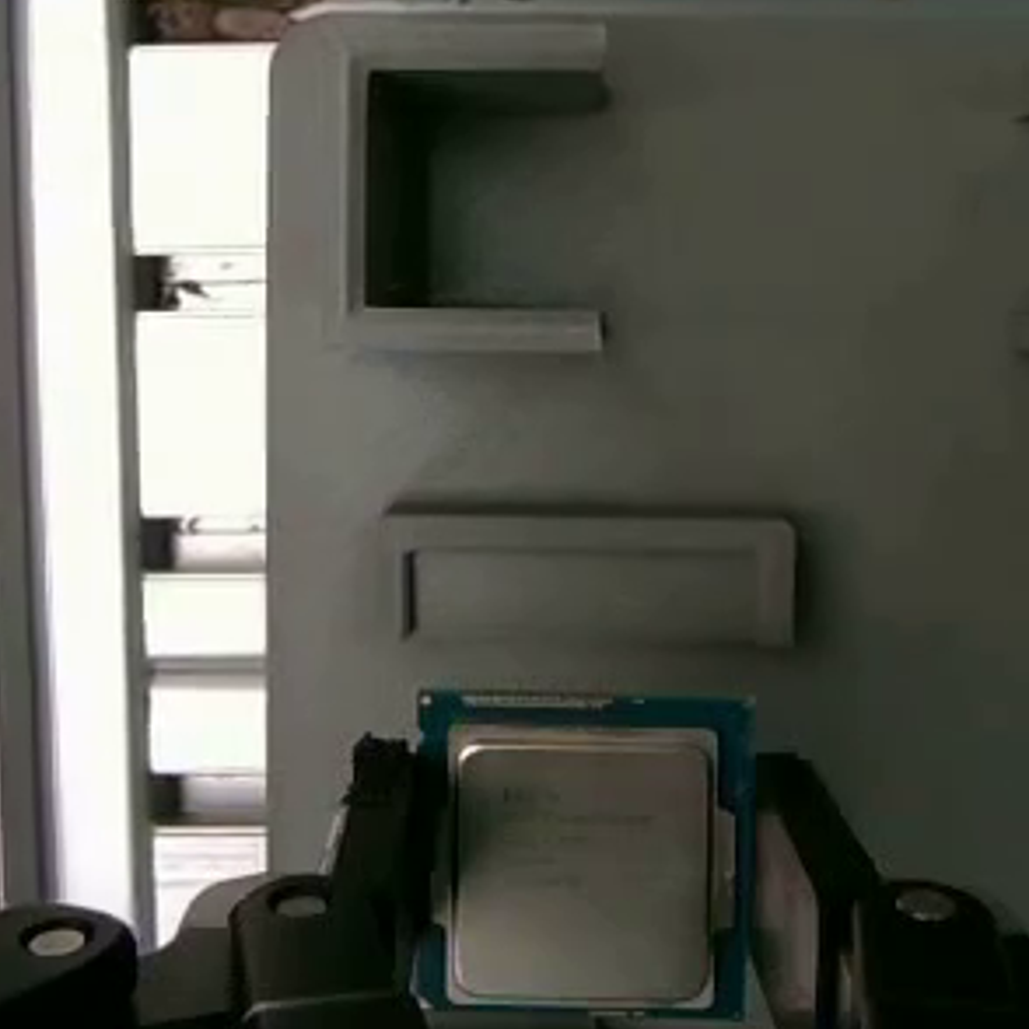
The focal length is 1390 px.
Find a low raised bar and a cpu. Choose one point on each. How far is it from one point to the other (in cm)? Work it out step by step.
Low raised bar: at (596, 575), depth ≈ 19.5 cm
Cpu: at (582, 873), depth ≈ 15.5 cm
Offset in the image plane ≈ 2.8 cm
Depth offset = 19.5 − 15.5 = 4.0 cm
Distance = √(offset in the image plane² + depth offset²) = √(2.8² + 4.0²) = 4.9 cm
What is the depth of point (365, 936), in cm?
10.8
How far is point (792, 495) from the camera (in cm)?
20.2
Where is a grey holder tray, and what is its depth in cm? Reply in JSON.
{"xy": [953, 554], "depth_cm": 20.2}
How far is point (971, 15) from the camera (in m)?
0.20
